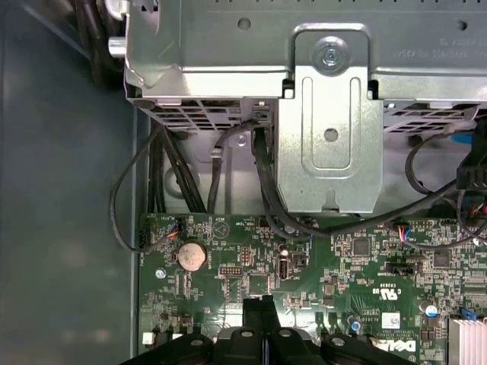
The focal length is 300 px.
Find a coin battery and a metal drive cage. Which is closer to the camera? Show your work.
Coin battery: pixel (192, 256), depth ≈ 21.6 cm
Metal drive cage: pixel (326, 129), depth ≈ 13.8 cm
Compare the depths: 13.8 < 21.6
Closer to the camera: metal drive cage
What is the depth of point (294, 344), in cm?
9.7
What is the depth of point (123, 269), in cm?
20.3
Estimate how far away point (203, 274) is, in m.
0.22
